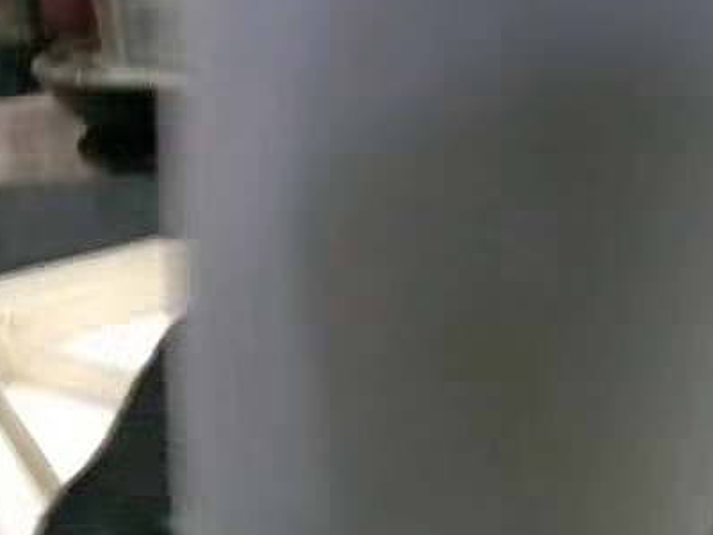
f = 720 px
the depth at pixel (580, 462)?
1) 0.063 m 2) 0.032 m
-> 1)
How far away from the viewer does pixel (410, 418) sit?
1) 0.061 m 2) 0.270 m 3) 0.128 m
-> 1)
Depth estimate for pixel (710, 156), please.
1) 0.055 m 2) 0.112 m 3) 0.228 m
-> 1)
